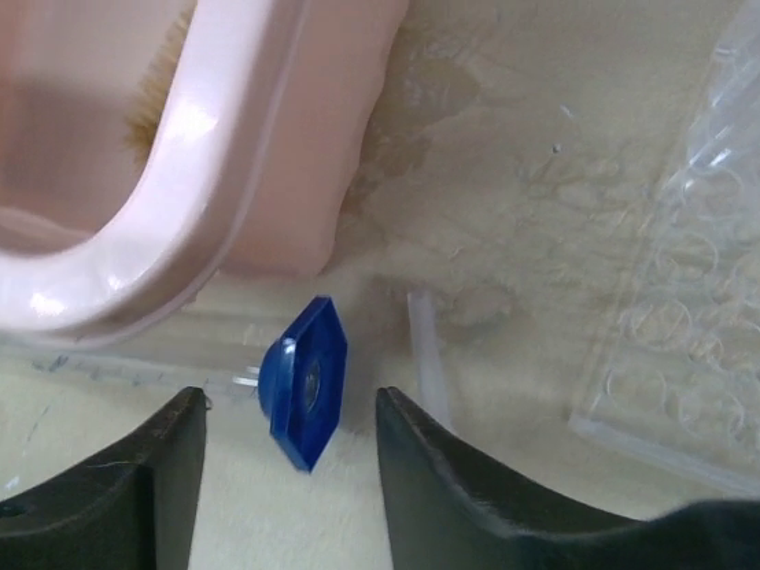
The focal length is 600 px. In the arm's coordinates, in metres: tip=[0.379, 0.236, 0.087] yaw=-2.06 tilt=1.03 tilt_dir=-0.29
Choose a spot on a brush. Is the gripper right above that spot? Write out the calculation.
Brush: at (150, 99)
Where the gripper would land: (353, 399)
Gap right in the picture ≈ -0.081 m
Gap up in the picture ≈ 0.123 m
Picture right, in the arm's axes = (cos(yaw), sin(yaw)) = (cos(-2.06), sin(-2.06)) = (-0.470, -0.883)
Picture up, in the arm's axes = (-sin(yaw), cos(yaw)) = (0.883, -0.470)
Move = gap right * picture right + gap up * picture up = -0.081 * (-0.470, -0.883) + 0.123 * (0.883, -0.470) = (0.147, 0.014) m
Goal = tip + move = (0.379, 0.236) + (0.147, 0.014) = (0.526, 0.250) m
Length of the move = sqrt(0.147^2 + 0.014^2) = 0.148 m
Lined up (within 0.02 m)? 0.148 >= 0.02, so no
